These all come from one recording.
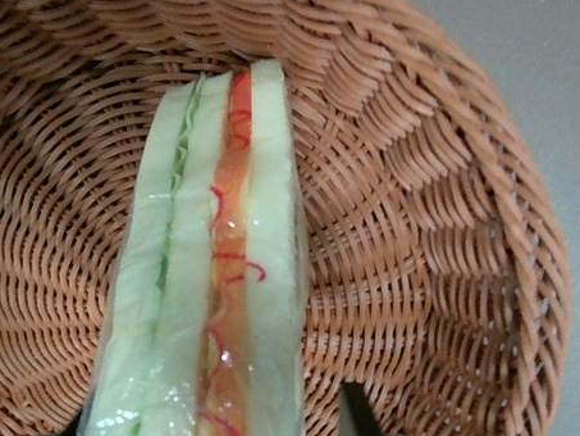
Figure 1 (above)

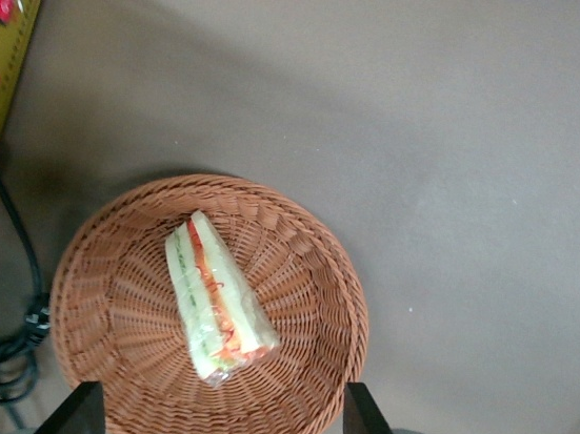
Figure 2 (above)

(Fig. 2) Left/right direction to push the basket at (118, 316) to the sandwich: right.
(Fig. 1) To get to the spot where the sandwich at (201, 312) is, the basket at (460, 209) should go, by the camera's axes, 8.4 cm left, 2.9 cm down and 4.6 cm back.
